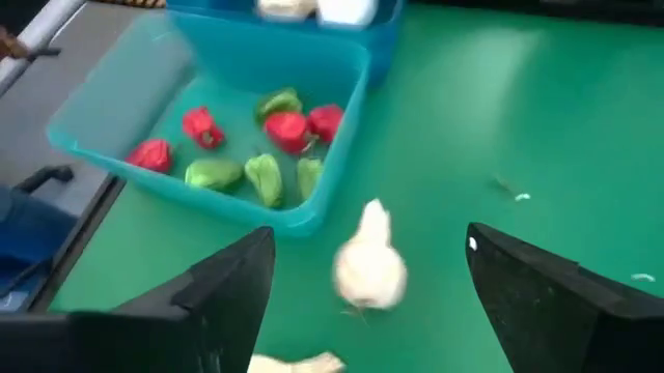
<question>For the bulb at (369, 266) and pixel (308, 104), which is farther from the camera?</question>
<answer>Pixel (308, 104).</answer>
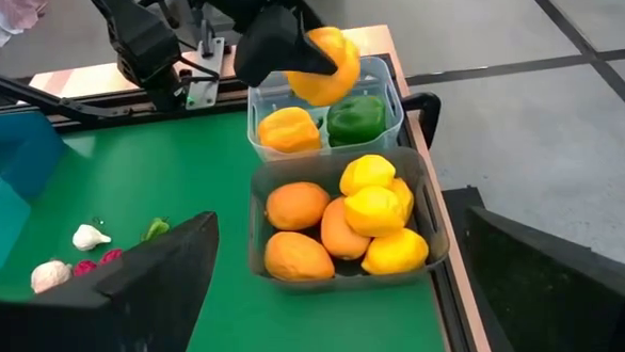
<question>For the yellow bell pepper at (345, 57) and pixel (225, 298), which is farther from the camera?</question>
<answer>Pixel (225, 298).</answer>
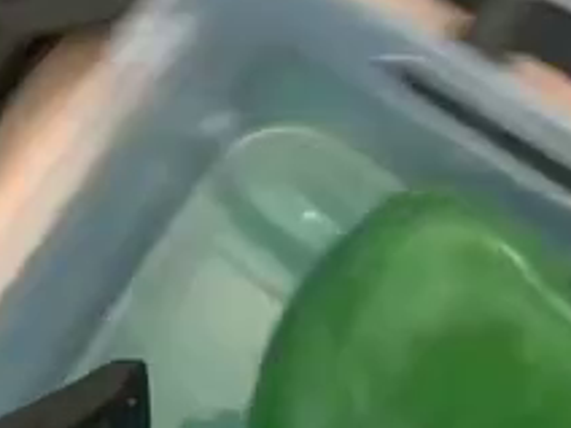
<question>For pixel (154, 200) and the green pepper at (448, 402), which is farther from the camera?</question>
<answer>Pixel (154, 200).</answer>
